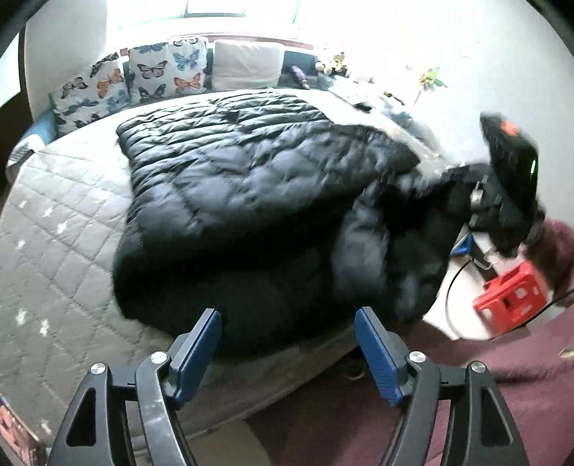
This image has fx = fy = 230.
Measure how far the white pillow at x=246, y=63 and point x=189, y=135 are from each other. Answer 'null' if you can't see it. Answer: About 211.8 centimeters.
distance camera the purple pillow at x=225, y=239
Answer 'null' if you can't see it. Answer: null
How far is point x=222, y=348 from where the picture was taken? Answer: About 18.7 centimeters.
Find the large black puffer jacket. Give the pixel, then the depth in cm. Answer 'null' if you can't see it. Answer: x=242, y=184, 24.3 centimeters
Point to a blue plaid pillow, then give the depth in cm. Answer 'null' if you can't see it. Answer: null
